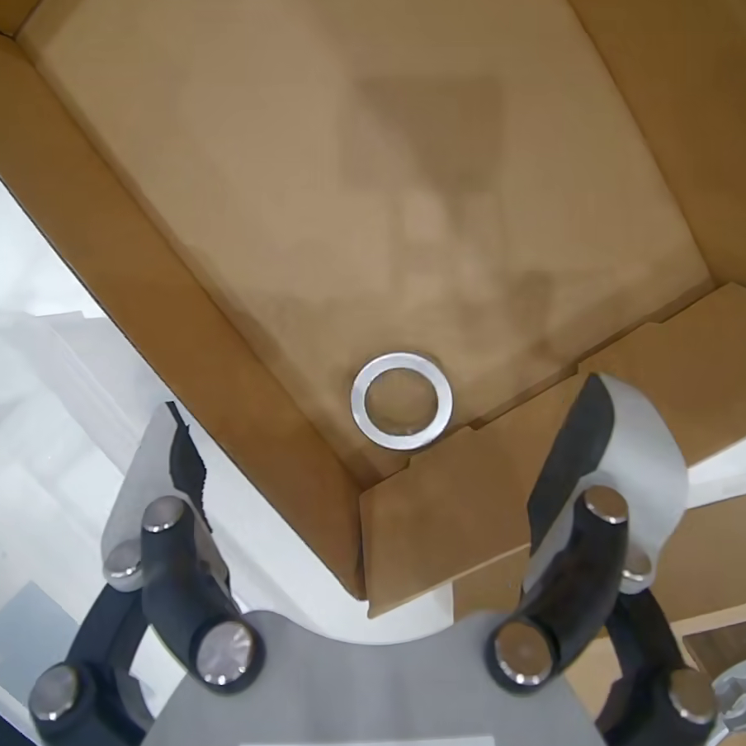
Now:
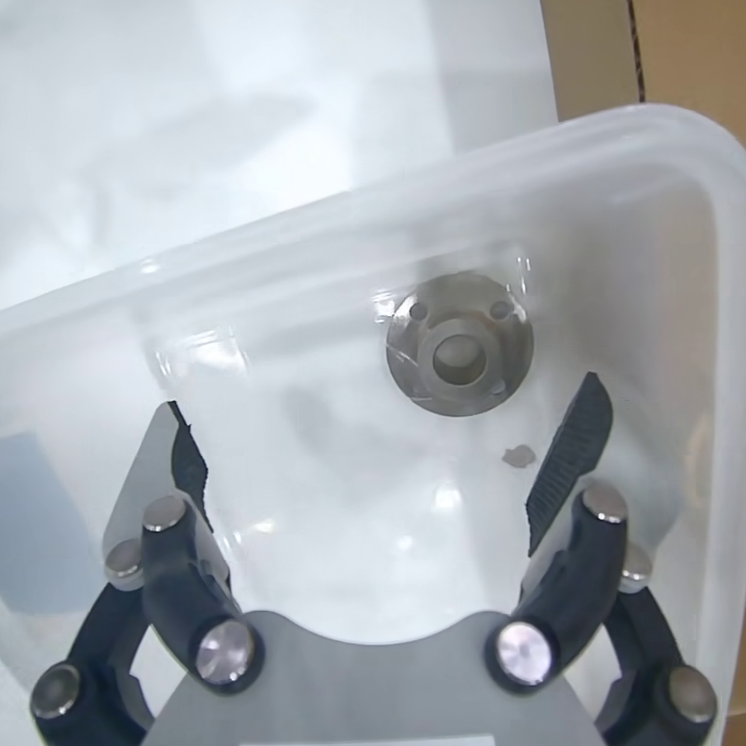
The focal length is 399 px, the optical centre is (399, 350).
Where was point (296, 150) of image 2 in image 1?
[46, 305]
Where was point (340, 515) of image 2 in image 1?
hidden
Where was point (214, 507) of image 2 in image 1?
hidden
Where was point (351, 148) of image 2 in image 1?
[72, 292]
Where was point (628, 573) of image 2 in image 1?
on the gripper
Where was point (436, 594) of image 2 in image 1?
[293, 570]
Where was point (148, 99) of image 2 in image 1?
out of view
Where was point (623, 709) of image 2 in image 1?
on the gripper
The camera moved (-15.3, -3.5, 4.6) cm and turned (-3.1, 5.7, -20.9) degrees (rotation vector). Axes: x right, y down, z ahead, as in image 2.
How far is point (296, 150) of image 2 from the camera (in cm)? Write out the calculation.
In image 1: (46, 305)
Lens distortion: too large to triangulate
Depth by eye ≈ 14.1 cm
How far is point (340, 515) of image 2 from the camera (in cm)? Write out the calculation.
In image 1: hidden, so can't triangulate
Depth by eye ≈ 18.8 cm
